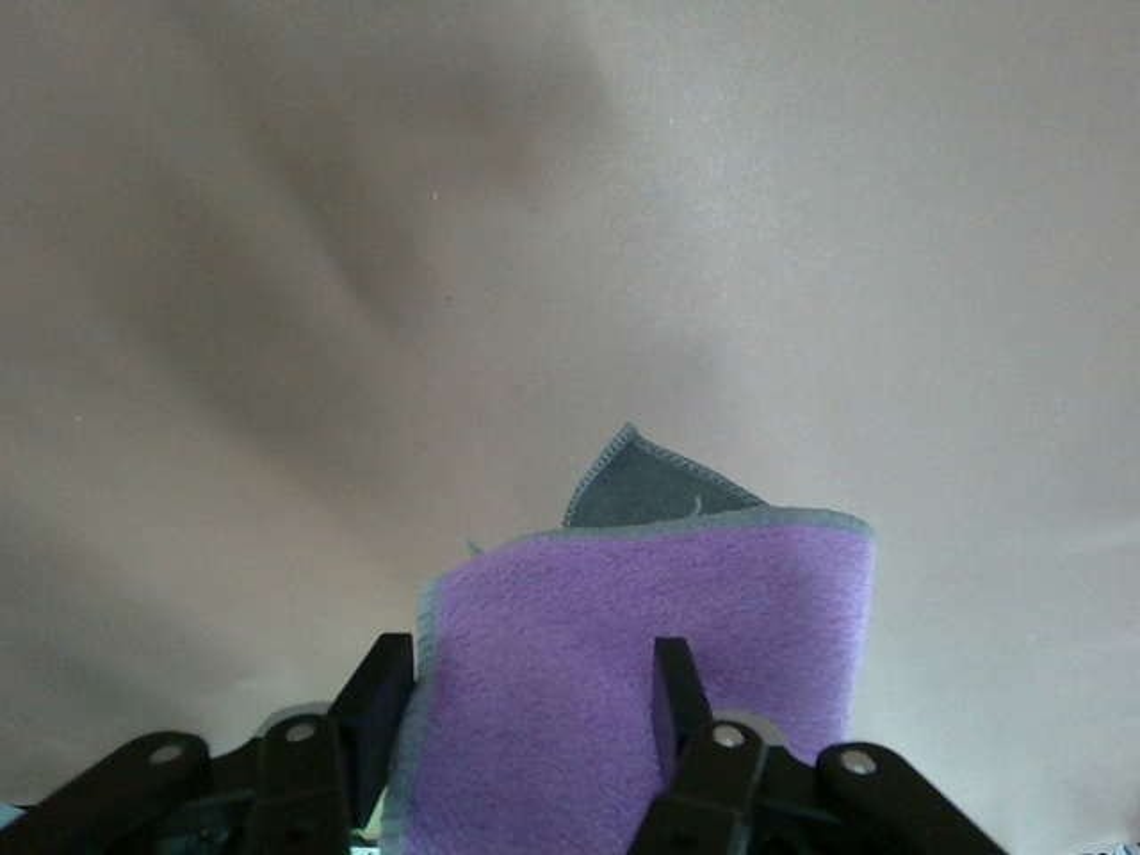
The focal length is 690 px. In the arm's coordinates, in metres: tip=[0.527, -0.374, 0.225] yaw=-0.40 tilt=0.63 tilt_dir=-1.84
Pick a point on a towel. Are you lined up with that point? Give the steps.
Towel: at (524, 752)
Going straight down, the gripper lands at: (507, 260)
Gap right in the picture ≈ -0.002 m
Gap up in the picture ≈ -0.013 m
Picture right, in the arm's axes = (cos(yaw), sin(yaw)) = (cos(-0.40), sin(-0.40)) = (0.921, -0.389)
Picture up, in the arm's axes = (-sin(yaw), cos(yaw)) = (0.389, 0.921)
Move = gap right × picture right + gap up × picture up = -0.002 × (0.921, -0.389) + (-0.013) × (0.389, 0.921) = (-0.007, -0.011) m
New position = tip + move = (0.527, -0.374) + (-0.007, -0.011) = (0.520, -0.385) m
Distance to move = √((-0.007)² + (-0.011)²) = 0.013 m
Lined up (within 0.02 m)? 0.013 < 0.02, so yes
